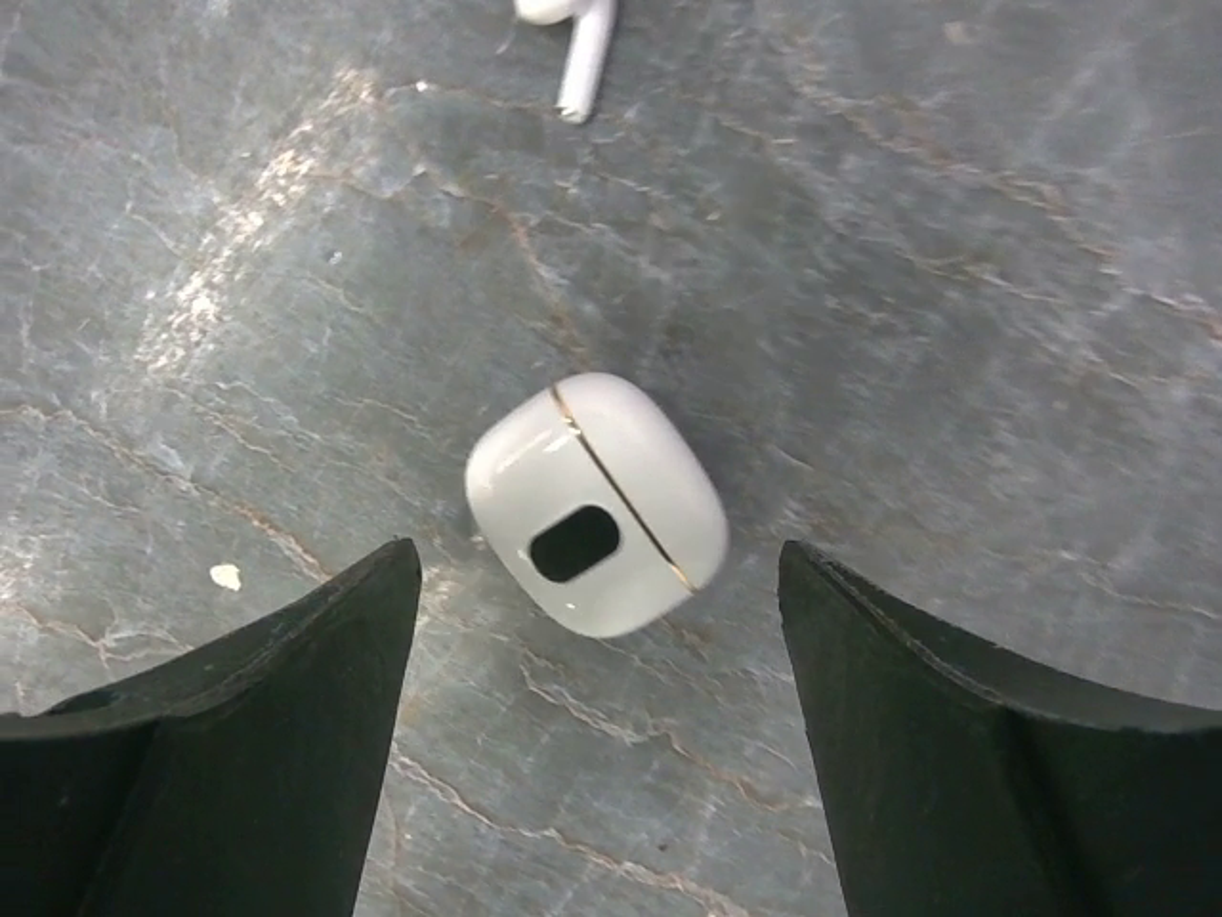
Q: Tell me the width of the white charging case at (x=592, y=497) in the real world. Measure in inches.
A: 1.7 in
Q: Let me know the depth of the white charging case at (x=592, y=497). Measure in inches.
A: 5.7 in
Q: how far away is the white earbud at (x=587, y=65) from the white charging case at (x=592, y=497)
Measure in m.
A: 0.083 m
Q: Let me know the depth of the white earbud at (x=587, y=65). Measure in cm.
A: 14.2 cm
